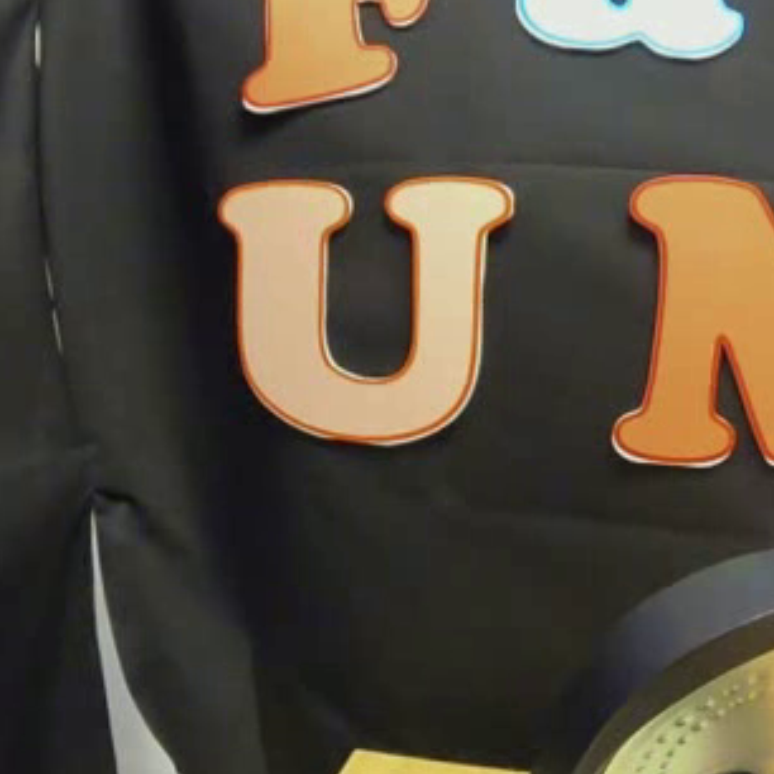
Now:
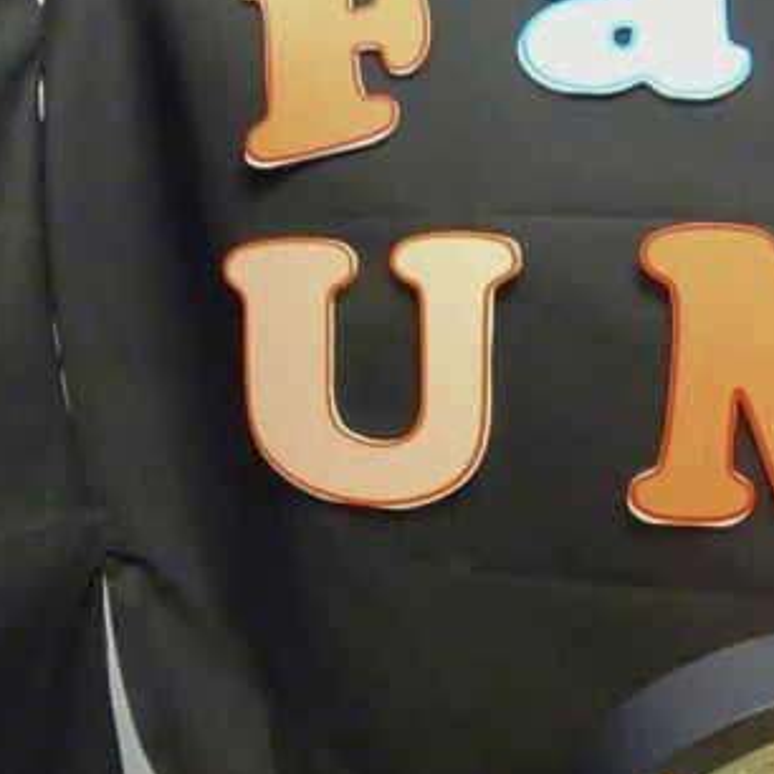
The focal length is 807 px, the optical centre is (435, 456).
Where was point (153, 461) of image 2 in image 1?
[143, 401]
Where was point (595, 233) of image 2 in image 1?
[586, 183]
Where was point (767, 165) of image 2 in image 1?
[755, 123]
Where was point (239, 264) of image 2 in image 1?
[234, 205]
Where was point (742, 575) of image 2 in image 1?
[722, 514]
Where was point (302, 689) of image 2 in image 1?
[287, 626]
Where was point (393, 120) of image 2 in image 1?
[390, 69]
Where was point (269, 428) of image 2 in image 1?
[260, 366]
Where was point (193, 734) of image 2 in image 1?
[177, 672]
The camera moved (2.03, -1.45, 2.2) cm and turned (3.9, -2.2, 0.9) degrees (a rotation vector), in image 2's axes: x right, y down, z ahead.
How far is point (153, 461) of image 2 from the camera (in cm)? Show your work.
Same point in image 1: (143, 401)
Lens distortion: too large to triangulate
Depth by eye ≈ 94.8 cm
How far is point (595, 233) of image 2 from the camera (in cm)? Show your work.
Same point in image 1: (586, 183)
Lens distortion: too large to triangulate
Depth by eye ≈ 73.6 cm
